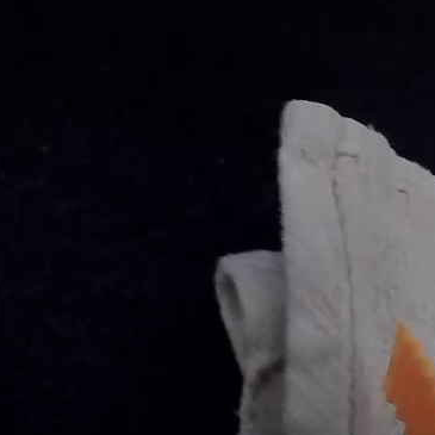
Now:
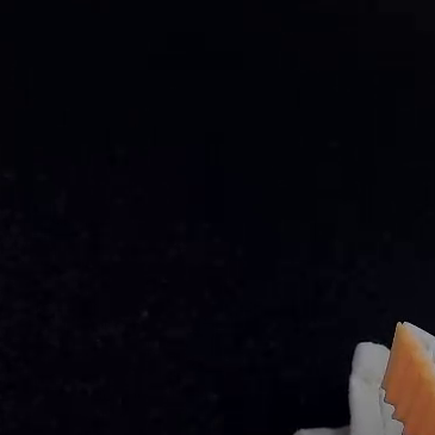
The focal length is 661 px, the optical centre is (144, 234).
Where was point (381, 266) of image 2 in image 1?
[358, 59]
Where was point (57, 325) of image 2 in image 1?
out of view
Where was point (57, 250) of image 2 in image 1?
out of view
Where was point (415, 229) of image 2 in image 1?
[392, 17]
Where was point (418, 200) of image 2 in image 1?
out of view
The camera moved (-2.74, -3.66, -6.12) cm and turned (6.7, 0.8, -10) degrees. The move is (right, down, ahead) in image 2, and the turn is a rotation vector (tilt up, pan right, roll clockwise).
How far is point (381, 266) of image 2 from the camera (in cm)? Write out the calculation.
In image 1: (358, 59)
Lens distortion: too large to triangulate
Estimated depth ≈ 27.8 cm
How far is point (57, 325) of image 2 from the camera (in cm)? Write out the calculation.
In image 1: out of view, so can't triangulate
Estimated depth ≈ 23.8 cm
